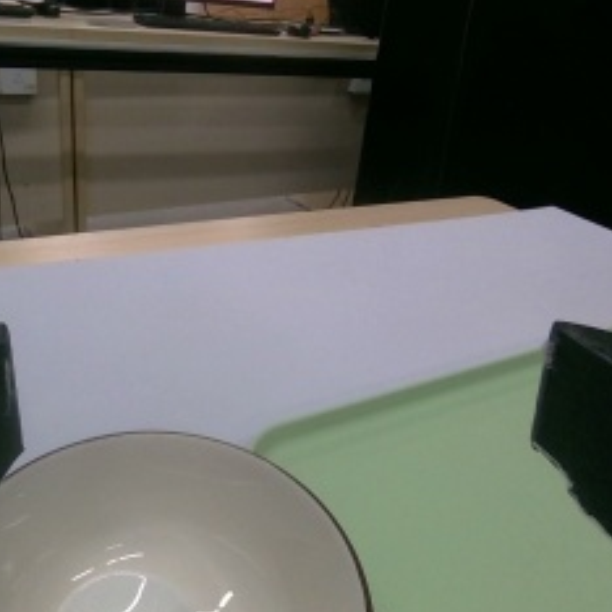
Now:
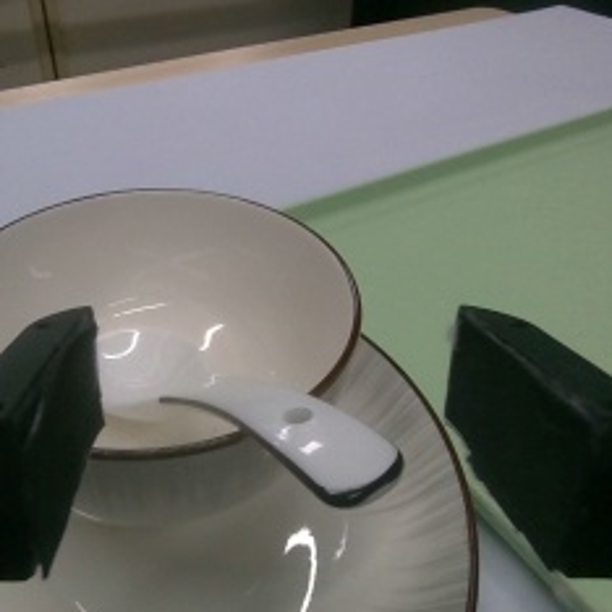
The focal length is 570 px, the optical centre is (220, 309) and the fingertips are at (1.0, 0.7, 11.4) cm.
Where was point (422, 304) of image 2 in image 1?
[424, 549]
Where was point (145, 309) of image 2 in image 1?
[148, 560]
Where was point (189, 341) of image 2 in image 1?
[192, 603]
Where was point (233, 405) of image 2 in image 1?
out of view
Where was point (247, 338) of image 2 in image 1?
[256, 606]
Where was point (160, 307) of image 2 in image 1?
[165, 558]
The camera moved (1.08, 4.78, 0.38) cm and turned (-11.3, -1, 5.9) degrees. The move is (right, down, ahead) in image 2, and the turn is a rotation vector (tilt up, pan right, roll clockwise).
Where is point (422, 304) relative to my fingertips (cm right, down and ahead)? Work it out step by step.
In image 1: (424, 549)
Lens distortion: small
With the camera's turn undone = (424, 549) rotated by (11.3, 1, -5.9) degrees = (440, 406)
Disparity in y = 406 - 304 = 102 px
Pixels from centre = 406 - 309 = 97 px
Depth = (focal length × move down - pixels from centre × move ahead) / disparity = (570 × 4.78 - 97 × 0.38) / 102 = (2724.6 - 36.86) / 102 = 2687.74 / 102 = 26.4 cm
Right of the camera = (x - centre x) × depth / focal length = (422 - 220) × 26.4 / 570 = 9.4 cm
Down from the camera = (y - centre y) × depth / focal length = (304 - 309) × 26.4 / 570 = -0.2 cm
From the fingertips = (right, down, depth) - fingertips = (9.4, -0.2, 26.4) - (1.0, 0.7, 11.4) = (8.4, -0.9, 15.0) cm
Would the fingertips close on that exact spot? no
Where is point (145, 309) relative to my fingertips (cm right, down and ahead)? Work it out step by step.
In image 1: (148, 560)
Lens distortion: small
With the camera's turn undone = (148, 560) rotated by (11.3, 1, -5.9) degrees = (181, 440)
Disparity in y = 440 - 309 = 131 px
Pixels from centre = 440 - 309 = 131 px
Depth = (focal length × move down - pixels from centre × move ahead) / disparity = (570 × 4.78 - 131 × 0.38) / 131 = (2724.6 - 49.78) / 131 = 2674.82 / 131 = 20.4 cm
Right of the camera = (x - centre x) × depth / focal length = (145 - 220) × 20.4 / 570 = -2.7 cm
Down from the camera = (y - centre y) × depth / focal length = (309 - 309) × 20.4 / 570 = 0.0 cm
From the fingertips = (right, down, depth) - fingertips = (-2.7, 0.0, 20.4) - (1.0, 0.7, 11.4) = (-3.7, -0.7, 9.0) cm
Would the fingertips close on that exact spot? no
